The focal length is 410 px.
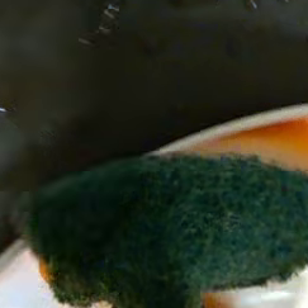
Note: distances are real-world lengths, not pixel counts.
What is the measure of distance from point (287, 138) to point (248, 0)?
30mm

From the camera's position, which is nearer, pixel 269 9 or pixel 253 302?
pixel 269 9

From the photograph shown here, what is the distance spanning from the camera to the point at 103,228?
70mm

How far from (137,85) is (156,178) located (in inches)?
0.96

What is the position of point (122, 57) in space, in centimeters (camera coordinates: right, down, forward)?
(-0.6, -1.9, 8.3)

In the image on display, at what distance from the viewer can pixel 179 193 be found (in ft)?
0.229

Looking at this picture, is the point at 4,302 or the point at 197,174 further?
the point at 4,302

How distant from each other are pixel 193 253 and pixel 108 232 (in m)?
0.015

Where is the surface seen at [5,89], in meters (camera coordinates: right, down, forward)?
(-0.029, -0.013, 0.080)

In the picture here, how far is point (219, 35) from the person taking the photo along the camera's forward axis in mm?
85

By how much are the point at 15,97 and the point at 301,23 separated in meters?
0.062

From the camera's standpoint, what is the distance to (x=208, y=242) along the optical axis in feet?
0.238

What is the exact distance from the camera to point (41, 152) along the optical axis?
0.086 meters

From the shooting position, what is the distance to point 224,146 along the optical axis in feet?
0.283

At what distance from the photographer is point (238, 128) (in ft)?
0.291

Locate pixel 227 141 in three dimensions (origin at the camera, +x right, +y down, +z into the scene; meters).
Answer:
(0.016, -0.003, 0.087)

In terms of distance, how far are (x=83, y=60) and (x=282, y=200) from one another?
4.7 cm

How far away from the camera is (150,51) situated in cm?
8.4

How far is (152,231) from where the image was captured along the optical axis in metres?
0.070

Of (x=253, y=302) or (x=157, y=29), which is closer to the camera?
(x=157, y=29)
